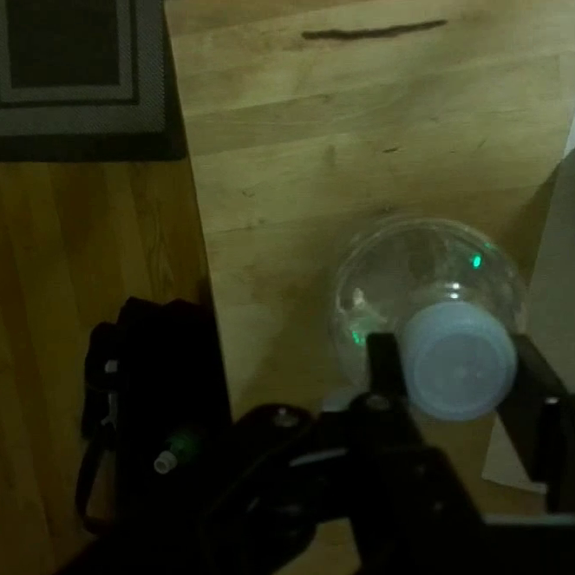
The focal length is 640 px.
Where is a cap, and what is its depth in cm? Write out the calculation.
Pixel: (457, 346)
Edges: (448, 302), (470, 419)
Apparent size = √((470 - 448)² + (419 - 302)²) = 119 px
Physical size ≈ 2.8 cm
Distance = focal length · physical size / apparent size = 640 · 2.8 / 119 = 15.1 cm
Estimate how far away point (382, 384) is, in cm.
13.7
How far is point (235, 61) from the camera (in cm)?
37.4
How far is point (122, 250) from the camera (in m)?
1.33
